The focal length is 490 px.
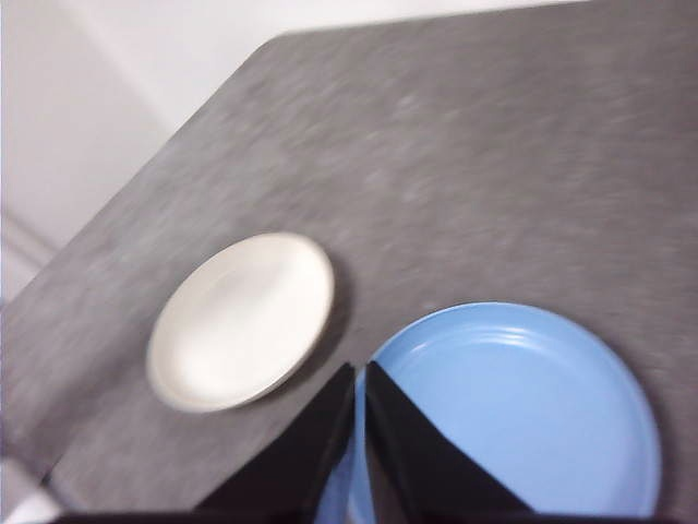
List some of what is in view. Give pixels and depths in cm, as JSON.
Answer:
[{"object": "white plate", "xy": [242, 319], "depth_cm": 49.8}]

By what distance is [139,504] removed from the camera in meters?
0.419

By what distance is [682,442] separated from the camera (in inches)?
11.67

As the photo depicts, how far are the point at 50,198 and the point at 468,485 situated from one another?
4.635 ft

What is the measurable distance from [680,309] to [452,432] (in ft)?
0.590

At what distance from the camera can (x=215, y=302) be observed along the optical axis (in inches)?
20.93

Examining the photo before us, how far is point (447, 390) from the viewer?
1.202 ft

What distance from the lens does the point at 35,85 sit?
3.728ft

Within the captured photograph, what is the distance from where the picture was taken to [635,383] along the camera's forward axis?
1.071 ft

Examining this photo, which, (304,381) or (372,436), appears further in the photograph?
(304,381)

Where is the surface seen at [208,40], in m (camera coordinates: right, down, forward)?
(-0.315, -0.464, 1.045)

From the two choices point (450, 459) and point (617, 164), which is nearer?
point (450, 459)

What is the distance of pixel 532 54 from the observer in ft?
1.910

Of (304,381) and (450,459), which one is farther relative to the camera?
(304,381)

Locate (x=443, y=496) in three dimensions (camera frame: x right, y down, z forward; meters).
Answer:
(0.012, 0.033, 0.069)

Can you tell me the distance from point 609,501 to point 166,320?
0.420 m

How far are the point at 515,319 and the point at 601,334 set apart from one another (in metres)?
0.059

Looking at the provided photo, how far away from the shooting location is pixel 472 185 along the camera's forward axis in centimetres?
49.2
